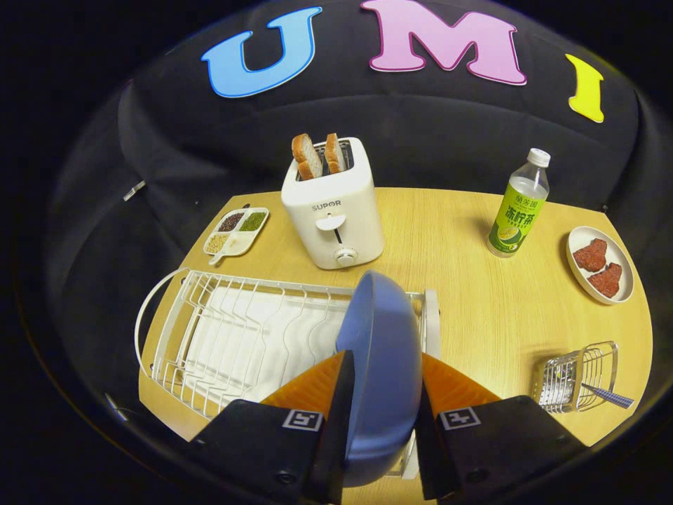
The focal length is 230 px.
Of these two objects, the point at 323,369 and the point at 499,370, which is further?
the point at 499,370

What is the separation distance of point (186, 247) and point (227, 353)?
26.10 inches

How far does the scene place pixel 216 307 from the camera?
36.1cm

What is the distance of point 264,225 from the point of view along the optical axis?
493 mm

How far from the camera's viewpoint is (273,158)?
0.528 meters

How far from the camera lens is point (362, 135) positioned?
1.456 ft

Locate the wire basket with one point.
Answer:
[576, 386]

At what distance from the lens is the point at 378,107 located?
0.378 metres

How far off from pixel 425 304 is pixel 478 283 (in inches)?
6.03

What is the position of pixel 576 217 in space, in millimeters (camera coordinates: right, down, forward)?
(576, -116, 321)

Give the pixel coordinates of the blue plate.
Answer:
(380, 351)

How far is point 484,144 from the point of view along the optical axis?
38.9 centimetres

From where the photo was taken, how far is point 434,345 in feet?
0.617

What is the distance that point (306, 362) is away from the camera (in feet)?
0.887

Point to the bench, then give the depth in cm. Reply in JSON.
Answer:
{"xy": [488, 301], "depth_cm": 27.7}

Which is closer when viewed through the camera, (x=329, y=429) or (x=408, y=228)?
(x=329, y=429)

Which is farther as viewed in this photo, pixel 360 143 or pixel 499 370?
pixel 360 143

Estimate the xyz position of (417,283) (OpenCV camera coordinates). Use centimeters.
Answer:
(12.4, 5.4, 33.6)

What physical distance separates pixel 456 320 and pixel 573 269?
0.842 ft

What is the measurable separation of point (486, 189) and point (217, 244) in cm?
67.7
